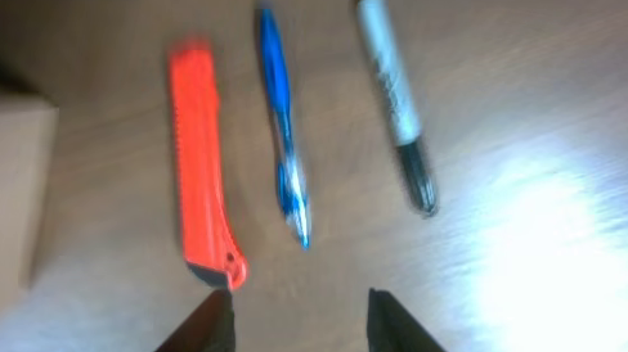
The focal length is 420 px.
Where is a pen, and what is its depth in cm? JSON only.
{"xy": [285, 120], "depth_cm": 24.6}
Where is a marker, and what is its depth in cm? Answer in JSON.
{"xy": [395, 94], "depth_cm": 23.9}
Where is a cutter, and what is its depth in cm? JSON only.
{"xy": [201, 171], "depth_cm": 24.8}
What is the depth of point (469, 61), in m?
0.244
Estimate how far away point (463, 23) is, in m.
0.240
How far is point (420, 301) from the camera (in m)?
0.276
